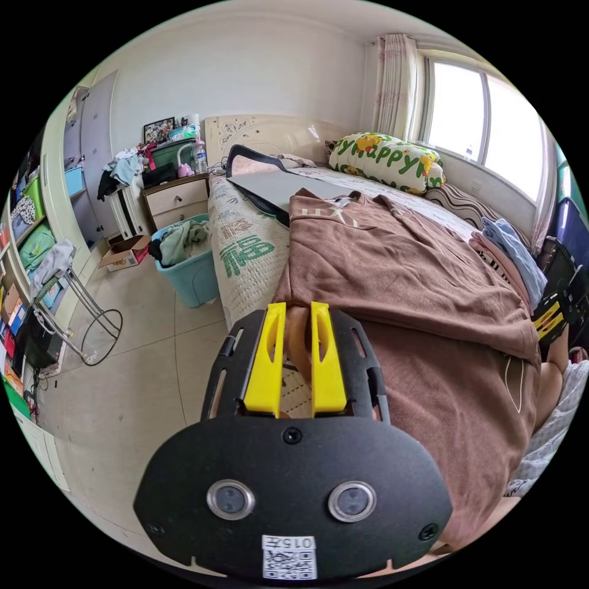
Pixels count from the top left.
Give me the range from the camera to the teal bin at (196,279). In cm, please. Number only. -> 68.3
which is deeper point (378,219) or the bed at (245,257) -> point (378,219)
Depth-wise, which is further back, point (331,178) or point (150,373)? -> point (331,178)
So is point (386,241) further from the camera than 19 cm, would you say? Reply YES or NO. -> YES
Which has the larger depth value, point (177,197) or point (319,186)? -> point (177,197)
How far apart, point to point, are the bed at (245,257) and the teal bin at (196,279)? In cm, please. Number only. -> 54.0
What's the camera's distance to point (281,166)? In cm, please. Number only. -> 122.5
